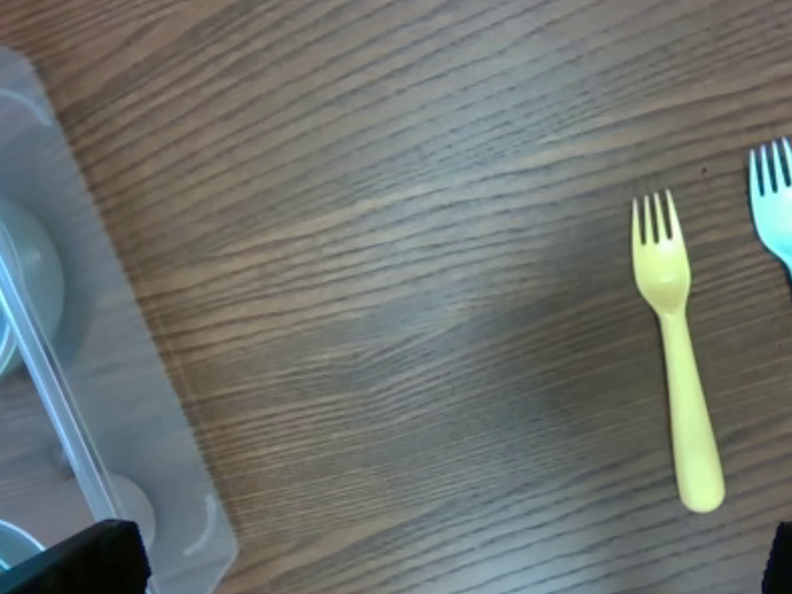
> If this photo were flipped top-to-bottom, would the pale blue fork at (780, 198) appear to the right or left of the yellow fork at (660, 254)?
right
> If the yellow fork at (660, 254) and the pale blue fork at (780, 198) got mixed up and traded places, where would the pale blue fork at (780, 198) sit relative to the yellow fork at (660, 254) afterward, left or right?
left
